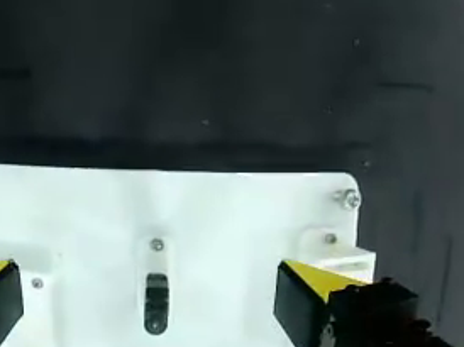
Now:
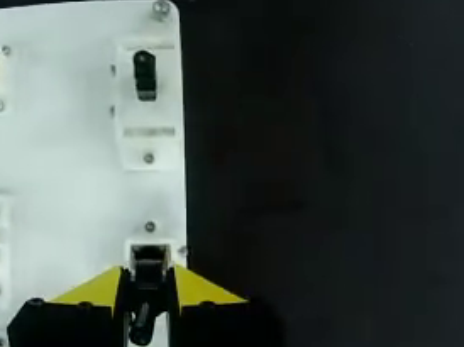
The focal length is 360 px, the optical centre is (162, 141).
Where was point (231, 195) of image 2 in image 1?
out of view
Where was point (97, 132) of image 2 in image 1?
[266, 337]
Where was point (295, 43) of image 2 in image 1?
[440, 214]
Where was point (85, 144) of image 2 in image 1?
out of view
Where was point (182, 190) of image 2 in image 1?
out of view
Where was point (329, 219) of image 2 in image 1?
out of view
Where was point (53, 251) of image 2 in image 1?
out of view
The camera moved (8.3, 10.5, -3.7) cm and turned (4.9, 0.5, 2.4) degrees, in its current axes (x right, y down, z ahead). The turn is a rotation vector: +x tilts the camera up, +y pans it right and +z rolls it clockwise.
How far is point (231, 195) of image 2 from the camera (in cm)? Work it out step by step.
Match in image 1: out of view, so can't triangulate
Depth by eye ≈ 17.5 cm
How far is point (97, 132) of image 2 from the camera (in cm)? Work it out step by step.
Match in image 1: (266, 337)
Lens distortion: too large to triangulate
Depth by eye ≈ 17.3 cm
